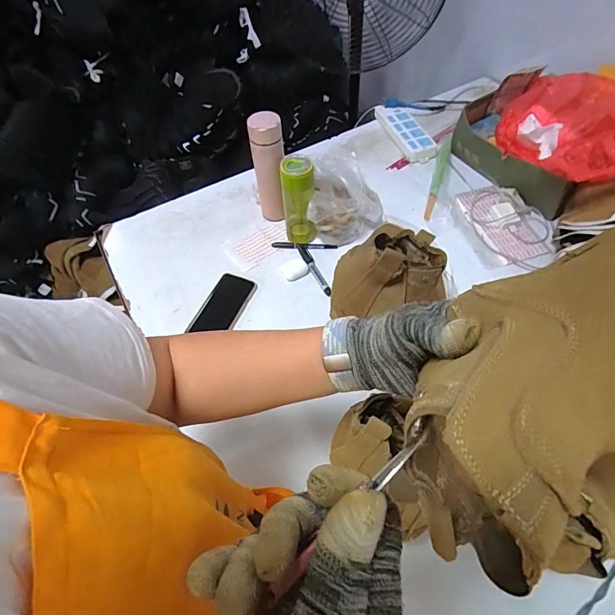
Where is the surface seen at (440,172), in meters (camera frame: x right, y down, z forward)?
(0.343, -0.349, 1.031)

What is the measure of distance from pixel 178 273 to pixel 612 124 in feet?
3.168

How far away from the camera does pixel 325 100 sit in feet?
6.097

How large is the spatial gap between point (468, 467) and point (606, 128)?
0.974 meters

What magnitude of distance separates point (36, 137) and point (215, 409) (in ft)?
5.298

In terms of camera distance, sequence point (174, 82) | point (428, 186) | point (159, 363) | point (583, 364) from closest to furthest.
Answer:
point (583, 364) → point (159, 363) → point (428, 186) → point (174, 82)

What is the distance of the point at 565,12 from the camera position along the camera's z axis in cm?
127.3

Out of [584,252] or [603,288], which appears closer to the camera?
[603,288]

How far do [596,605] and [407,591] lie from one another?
24.0 centimetres

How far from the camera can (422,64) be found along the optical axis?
143.3cm

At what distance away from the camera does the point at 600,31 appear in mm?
1307

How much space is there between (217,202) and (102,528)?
892 millimetres

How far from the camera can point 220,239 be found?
917 millimetres

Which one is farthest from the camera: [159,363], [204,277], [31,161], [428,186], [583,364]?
[31,161]

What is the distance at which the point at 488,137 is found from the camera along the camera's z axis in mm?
962

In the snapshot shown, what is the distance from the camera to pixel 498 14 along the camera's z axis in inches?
50.25

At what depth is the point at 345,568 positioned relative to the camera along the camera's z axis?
0.158 metres

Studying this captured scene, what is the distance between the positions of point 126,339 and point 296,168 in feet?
1.742

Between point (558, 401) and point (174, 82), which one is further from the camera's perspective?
point (174, 82)

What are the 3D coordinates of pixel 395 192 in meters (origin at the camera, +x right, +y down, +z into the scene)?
(0.220, -0.289, 0.999)

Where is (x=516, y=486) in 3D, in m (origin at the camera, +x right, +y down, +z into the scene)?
(0.088, 0.076, 0.168)

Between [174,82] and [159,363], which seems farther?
[174,82]

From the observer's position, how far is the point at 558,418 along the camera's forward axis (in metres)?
0.185
